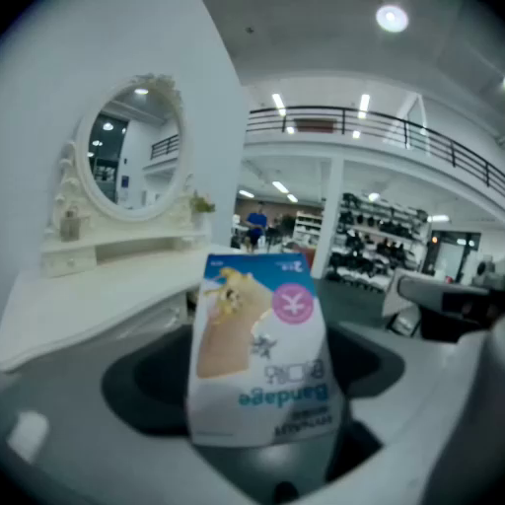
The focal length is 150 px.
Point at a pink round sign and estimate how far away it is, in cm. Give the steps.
Position in the image: (292, 300)
Edges: (272, 303), (313, 303)
Size in pixels = 313 - 272 = 41 px
Actual size ~ 2.7 cm
Distance = focal length * actual size / size in pixels = 150 * 2.7 / 41 = 9.9 cm
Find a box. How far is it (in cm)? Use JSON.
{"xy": [261, 383], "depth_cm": 6.5}
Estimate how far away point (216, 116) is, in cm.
76.4
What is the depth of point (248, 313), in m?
0.09
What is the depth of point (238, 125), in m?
1.01
